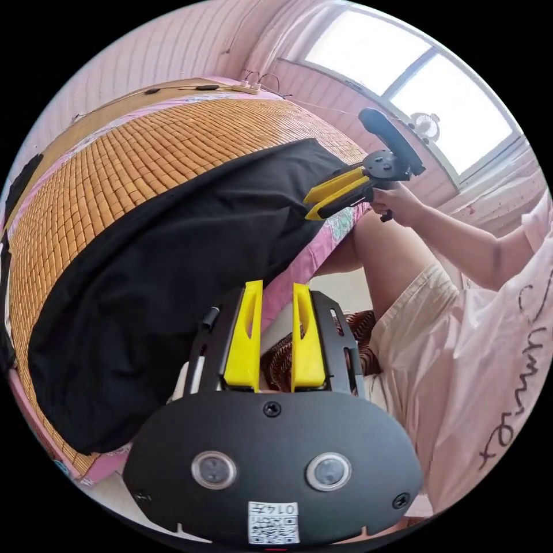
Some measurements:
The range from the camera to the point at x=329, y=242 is 15 in.
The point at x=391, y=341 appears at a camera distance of 11 in.
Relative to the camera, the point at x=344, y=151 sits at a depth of 24 in.
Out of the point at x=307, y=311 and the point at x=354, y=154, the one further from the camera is the point at x=354, y=154.
